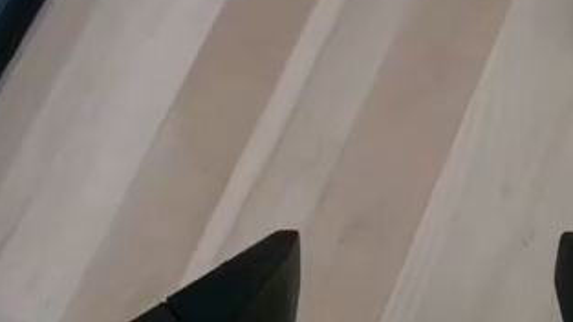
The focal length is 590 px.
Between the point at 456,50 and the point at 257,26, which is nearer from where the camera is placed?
the point at 456,50

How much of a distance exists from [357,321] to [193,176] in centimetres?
10.8

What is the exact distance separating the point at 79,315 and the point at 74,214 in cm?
5.0

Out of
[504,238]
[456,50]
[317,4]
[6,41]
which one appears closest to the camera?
[504,238]

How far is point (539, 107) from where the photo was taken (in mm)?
267

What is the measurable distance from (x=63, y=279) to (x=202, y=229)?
2.90 inches

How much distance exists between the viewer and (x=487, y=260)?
25.7cm

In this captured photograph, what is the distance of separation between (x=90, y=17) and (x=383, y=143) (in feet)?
0.587

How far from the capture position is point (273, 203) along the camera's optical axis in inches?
11.44

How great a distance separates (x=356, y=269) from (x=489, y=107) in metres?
0.100

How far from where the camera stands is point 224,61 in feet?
1.039

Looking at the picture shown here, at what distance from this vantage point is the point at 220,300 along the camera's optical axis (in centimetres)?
7.8

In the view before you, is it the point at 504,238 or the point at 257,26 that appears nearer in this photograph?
the point at 504,238

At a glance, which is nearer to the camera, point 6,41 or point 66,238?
point 66,238

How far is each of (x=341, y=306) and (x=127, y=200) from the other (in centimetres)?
12.1

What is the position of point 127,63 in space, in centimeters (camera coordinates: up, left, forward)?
(5.2, 8.3, 33.1)

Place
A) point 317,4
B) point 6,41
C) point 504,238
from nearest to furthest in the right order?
1. point 504,238
2. point 317,4
3. point 6,41

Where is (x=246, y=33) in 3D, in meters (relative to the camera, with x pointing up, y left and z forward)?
(0.067, 0.020, 0.318)

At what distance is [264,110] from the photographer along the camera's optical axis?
304 mm

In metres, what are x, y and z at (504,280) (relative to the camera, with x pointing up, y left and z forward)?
(-0.053, -0.097, 0.252)

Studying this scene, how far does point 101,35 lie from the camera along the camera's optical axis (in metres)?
0.339

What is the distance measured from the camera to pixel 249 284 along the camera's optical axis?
3.28 inches

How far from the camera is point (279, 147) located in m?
0.297
